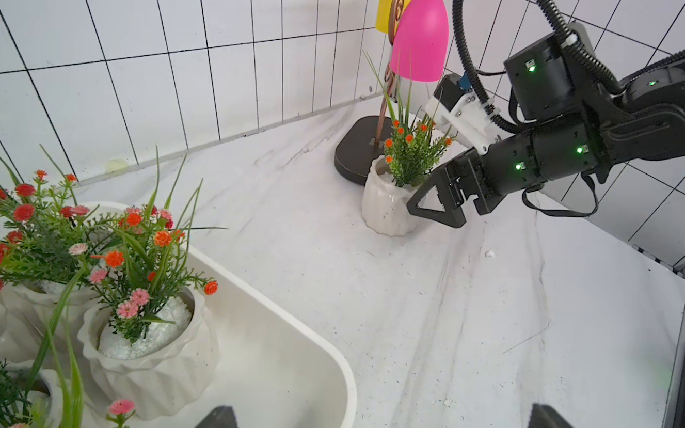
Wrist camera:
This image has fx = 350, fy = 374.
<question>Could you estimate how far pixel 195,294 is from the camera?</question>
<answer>30.5 centimeters</answer>
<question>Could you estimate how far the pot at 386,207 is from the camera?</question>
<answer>47.4 centimeters</answer>
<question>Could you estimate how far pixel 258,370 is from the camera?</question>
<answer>34.7 centimeters</answer>
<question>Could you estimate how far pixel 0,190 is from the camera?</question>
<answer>25.3 centimeters</answer>
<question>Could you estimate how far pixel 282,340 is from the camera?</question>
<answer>32.5 centimeters</answer>
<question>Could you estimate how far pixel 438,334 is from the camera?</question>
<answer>39.8 centimeters</answer>
